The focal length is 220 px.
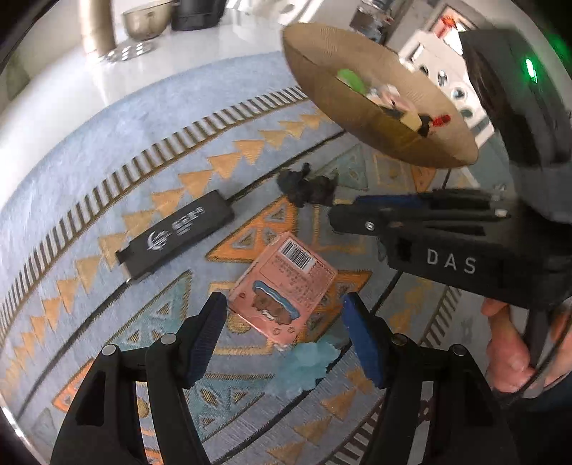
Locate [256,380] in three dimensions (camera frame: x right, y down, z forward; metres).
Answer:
(-0.017, 0.088, 0.116)

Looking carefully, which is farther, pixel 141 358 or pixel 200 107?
pixel 200 107

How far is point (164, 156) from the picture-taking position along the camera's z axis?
151mm

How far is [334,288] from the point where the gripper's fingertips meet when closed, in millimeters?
40

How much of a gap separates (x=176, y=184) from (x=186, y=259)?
0.058m

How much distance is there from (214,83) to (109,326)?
0.252 meters

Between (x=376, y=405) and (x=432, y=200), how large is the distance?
0.521 ft

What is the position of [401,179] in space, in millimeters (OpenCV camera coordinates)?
(128, -65, 209)

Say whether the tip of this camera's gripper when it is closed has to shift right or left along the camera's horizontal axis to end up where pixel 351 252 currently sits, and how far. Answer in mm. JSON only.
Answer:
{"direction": "right", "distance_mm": 52}

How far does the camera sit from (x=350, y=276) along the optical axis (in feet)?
0.509

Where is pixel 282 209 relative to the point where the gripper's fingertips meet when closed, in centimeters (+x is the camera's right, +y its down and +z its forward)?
(0.0, -5.6, 2.9)

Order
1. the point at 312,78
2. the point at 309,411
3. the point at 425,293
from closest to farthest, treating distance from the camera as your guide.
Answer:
1. the point at 309,411
2. the point at 312,78
3. the point at 425,293

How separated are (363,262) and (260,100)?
0.613 feet

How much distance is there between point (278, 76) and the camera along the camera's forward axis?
22.3cm

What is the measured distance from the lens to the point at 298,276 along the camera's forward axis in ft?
0.413

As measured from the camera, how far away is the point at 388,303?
0.155 meters

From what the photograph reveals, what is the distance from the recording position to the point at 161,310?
117mm

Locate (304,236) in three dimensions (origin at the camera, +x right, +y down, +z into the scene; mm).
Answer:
(15, -2, 157)

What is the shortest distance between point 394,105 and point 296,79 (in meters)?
0.130

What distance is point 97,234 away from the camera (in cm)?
11.8

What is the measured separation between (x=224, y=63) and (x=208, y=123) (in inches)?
5.23

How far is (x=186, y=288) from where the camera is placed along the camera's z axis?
12.5 centimetres

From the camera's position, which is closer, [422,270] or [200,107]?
[422,270]

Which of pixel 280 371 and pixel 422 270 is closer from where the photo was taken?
pixel 422 270

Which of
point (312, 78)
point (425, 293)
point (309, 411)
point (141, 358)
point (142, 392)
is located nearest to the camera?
point (141, 358)

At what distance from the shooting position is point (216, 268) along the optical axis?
135 mm

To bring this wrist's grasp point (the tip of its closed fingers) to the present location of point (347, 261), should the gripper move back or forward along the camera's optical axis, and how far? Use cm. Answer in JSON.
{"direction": "forward", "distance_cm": 2.8}
